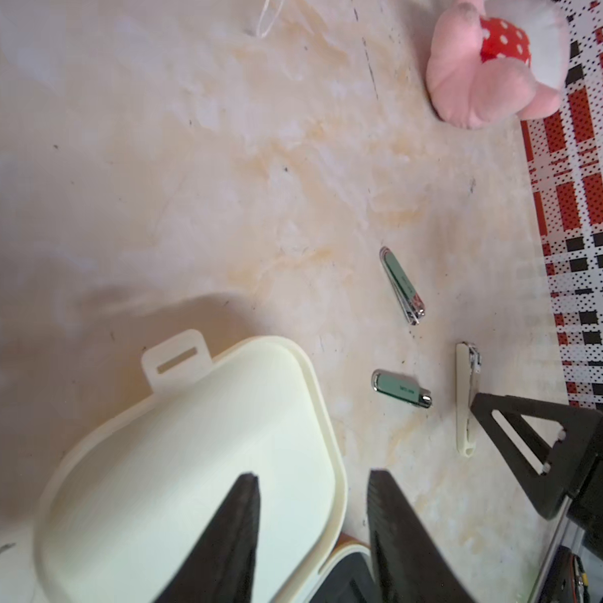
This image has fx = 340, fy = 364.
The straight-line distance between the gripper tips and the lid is six centimetres.
